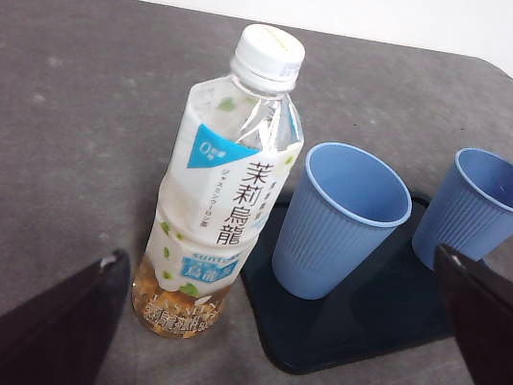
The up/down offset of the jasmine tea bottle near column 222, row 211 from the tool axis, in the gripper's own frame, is 1.3 inches down.
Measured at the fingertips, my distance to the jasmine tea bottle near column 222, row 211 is 4.1 inches.
